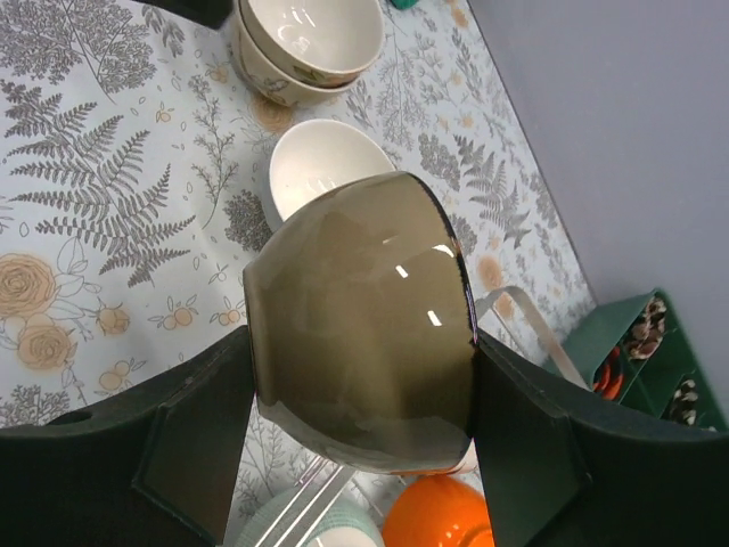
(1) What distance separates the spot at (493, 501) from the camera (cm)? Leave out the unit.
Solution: 11
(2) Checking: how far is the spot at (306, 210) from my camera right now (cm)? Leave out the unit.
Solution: 14
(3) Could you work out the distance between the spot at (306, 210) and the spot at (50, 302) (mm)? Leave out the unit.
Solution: 224
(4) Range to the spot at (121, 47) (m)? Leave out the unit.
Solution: 0.34
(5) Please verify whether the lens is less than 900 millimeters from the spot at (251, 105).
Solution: Yes.
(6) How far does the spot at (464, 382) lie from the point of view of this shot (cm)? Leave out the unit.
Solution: 12
